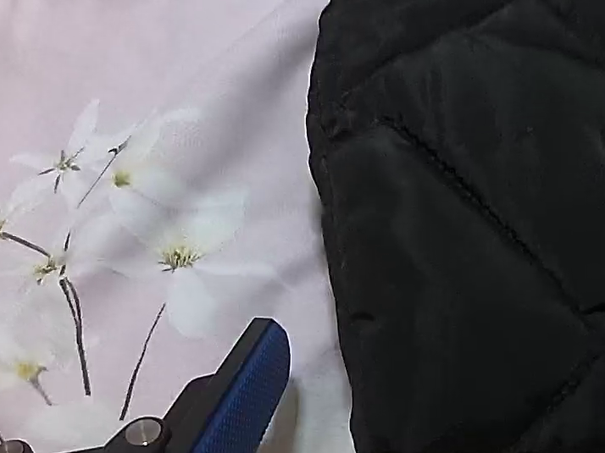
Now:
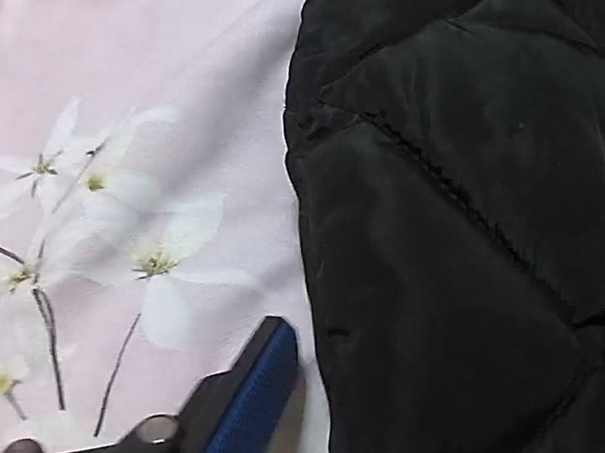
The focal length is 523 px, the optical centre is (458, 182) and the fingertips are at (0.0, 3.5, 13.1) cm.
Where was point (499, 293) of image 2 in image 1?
[510, 284]
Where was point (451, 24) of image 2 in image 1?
[463, 36]
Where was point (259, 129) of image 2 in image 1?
[278, 131]
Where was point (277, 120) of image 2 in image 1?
[298, 123]
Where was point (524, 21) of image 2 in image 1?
[529, 34]
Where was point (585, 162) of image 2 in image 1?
[587, 167]
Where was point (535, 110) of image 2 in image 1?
[540, 118]
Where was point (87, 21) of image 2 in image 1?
[104, 23]
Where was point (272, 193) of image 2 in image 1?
[292, 191]
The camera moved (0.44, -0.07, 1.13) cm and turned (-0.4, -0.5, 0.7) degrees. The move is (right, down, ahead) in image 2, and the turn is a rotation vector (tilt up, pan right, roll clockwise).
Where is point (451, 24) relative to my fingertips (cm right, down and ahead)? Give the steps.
Match in image 1: (463, 36)
Lens distortion: small
Without the rotation = (463, 36) rotated by (0.4, 0.5, -0.7) degrees = (466, 32)
Disparity in x = 466 - 451 = 15 px
Pixels from centre = 466 - 458 = 8 px
Depth = (focal length * move right - pixels from centre * move ahead) / disparity = (523 * 0.44 - 8 * 1.13) / 15 = (230.12 - 9.04) / 15 = 221.08 / 15 = 14.7 cm
Right of the camera ≈ -0.2 cm
Down from the camera ≈ -4.6 cm
From the fingertips = (right, down, depth) - fingertips = (-0.2, -4.6, 14.7) - (0.0, 3.5, 13.1) = (-0.2, -8.1, 1.6) cm
Between the fingers? no
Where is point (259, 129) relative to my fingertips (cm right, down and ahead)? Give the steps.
Match in image 1: (278, 131)
Lens distortion: too large to triangulate
Depth ≈ 16.8 cm
Right of the camera ≈ -6.8 cm
Down from the camera ≈ -1.8 cm
From the fingertips = (right, down, depth) - fingertips = (-6.8, -1.8, 16.8) - (0.0, 3.5, 13.1) = (-6.8, -5.3, 3.7) cm
Between the fingers? no
